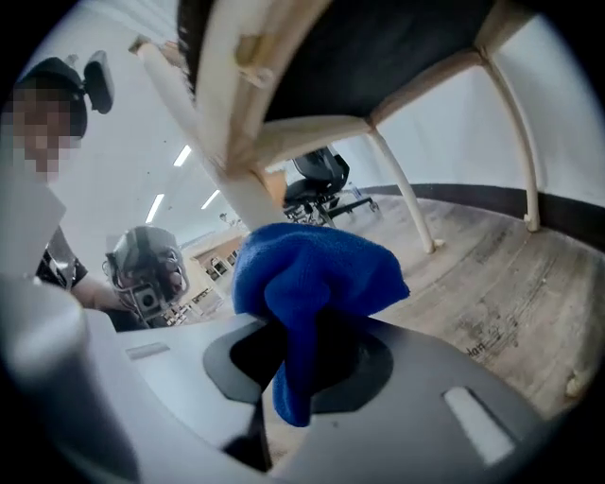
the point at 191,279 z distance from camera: 1.480 meters.
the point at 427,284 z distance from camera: 0.274 meters.
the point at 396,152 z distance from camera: 0.561 meters.
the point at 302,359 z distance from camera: 0.082 meters.
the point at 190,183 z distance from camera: 3.869 meters.
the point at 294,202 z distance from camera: 0.856 meters.
